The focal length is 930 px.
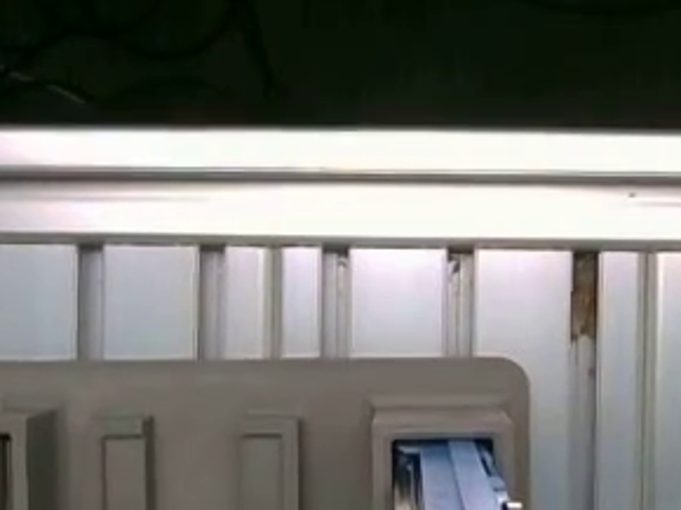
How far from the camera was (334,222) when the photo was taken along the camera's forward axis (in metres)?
0.300

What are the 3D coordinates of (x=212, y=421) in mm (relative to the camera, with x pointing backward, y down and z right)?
(-290, 52, -39)

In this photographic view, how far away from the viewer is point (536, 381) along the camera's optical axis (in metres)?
0.292

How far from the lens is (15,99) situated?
1.184 m

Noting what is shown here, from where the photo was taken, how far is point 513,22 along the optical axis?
112.6 centimetres

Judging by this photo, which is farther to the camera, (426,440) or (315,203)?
(315,203)

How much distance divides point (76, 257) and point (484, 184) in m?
0.134

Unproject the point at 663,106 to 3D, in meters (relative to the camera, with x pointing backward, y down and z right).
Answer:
(-1.111, -0.178, 0.391)

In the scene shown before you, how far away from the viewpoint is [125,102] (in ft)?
3.837

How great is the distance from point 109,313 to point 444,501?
0.153 metres

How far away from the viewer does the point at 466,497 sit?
0.190 metres

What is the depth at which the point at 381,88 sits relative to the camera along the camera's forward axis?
1137 millimetres

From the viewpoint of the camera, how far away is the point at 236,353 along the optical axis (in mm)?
299

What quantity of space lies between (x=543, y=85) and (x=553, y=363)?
882mm

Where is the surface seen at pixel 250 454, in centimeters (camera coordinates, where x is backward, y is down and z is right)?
(-28.2, 6.1, -2.7)

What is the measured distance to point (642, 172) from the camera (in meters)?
0.291

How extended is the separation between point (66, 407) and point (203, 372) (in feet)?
0.143

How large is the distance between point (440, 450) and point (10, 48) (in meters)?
1.086

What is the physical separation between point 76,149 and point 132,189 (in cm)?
2.2
